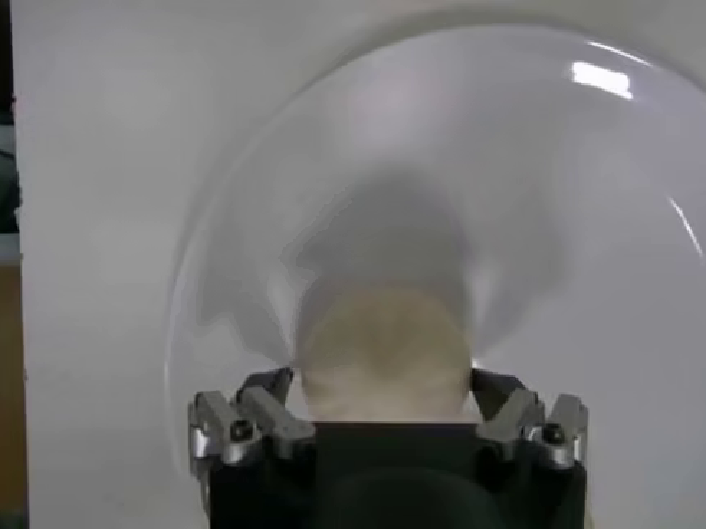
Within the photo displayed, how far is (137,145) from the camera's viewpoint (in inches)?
9.39

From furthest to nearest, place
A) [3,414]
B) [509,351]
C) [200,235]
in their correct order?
[3,414]
[509,351]
[200,235]

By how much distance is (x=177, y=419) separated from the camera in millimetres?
228

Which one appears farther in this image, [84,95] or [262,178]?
[84,95]

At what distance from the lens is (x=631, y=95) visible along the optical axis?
0.730 feet

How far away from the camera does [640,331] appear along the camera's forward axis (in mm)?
239

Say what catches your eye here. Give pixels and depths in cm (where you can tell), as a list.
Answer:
- plate (611, 216): 23.7 cm
- bun (383, 352)

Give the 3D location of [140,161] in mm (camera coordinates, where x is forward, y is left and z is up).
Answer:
(238, 107, 52)

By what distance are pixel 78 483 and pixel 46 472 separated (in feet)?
0.055

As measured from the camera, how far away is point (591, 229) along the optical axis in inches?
9.33

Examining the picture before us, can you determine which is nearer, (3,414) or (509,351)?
(509,351)

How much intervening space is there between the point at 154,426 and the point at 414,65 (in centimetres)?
21.7

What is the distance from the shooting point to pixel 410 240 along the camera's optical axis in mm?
234

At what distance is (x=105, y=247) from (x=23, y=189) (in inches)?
2.00

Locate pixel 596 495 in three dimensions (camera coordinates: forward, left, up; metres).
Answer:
(0.239, -0.126, -0.119)

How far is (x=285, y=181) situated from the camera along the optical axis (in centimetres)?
21.9

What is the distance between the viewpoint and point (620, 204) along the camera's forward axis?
0.236 m

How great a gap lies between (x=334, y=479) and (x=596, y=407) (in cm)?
16.8
